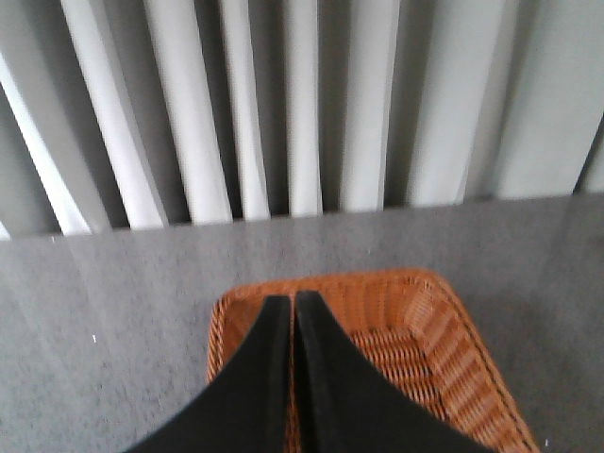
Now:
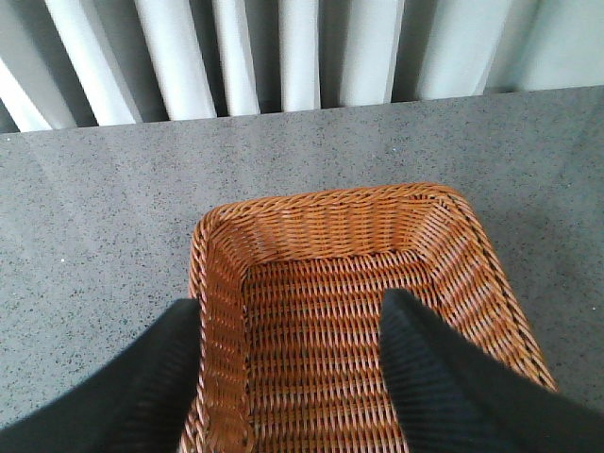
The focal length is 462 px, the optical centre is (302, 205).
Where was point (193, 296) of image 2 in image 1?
[212, 362]
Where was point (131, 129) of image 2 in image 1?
[159, 231]
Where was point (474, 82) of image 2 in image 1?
[453, 192]
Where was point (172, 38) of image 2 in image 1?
[201, 155]
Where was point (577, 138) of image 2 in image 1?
[547, 236]
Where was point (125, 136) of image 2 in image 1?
[154, 236]
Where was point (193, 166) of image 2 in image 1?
[212, 260]
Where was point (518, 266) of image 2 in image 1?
[501, 344]
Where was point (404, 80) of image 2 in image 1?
[394, 190]
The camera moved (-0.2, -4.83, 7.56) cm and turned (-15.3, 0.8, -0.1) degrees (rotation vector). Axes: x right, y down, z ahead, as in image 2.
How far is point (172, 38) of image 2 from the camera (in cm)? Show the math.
In image 1: (201, 155)
Lens distortion: small
Without the rotation = (201, 155) rotated by (15.3, -0.8, 0.1) degrees = (187, 23)
Shift in x = 187 − 172 = 15 px
Pixels from centre = 187 − 302 = -115 px
Depth = (focal length × move right − pixels from centre × move ahead) / shift = (462 × (-0.2) − (-115) × 7.56) / 15 = (-92.4 − (-869.4)) / 15 = 777 / 15 = 51.8 cm
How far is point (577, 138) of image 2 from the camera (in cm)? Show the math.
In image 1: (547, 236)
Lens distortion: small
Without the rotation = (547, 236) rotated by (15.3, -0.8, 0.1) degrees = (543, 112)
Shift in x = 543 − 577 = -34 px
Pixels from centre = 543 − 302 = 241 px
Depth = (focal length × move right − pixels from centre × move ahead) / shift = (462 × (-0.2) − 241 × 7.56) / (-34) = (-92.4 − 1821.96) / (-34) = -1914.36 / (-34) = 56.3 cm
